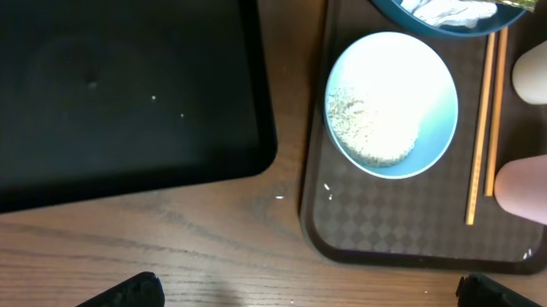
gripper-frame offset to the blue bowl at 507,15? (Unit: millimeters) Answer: right: 179 / up: 78 / forward: 251
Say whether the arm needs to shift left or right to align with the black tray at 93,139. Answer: left
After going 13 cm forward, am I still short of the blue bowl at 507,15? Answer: Yes
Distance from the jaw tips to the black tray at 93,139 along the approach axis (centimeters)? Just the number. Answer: 17
